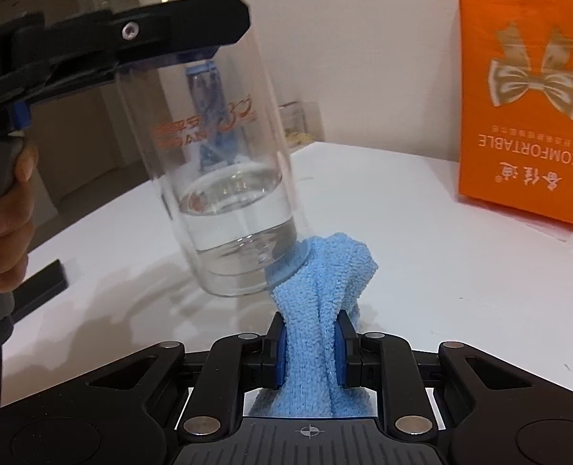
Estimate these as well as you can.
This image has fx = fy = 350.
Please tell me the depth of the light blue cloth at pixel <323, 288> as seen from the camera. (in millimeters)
Approx. 135 mm

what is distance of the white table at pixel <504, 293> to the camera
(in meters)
Approx. 0.216 m

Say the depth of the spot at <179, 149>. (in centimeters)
Approx. 12.3 cm

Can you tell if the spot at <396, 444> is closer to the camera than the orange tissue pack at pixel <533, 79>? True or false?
True

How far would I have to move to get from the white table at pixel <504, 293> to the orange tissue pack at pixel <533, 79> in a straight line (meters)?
Approx. 0.182 m

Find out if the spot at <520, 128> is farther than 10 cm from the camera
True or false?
True

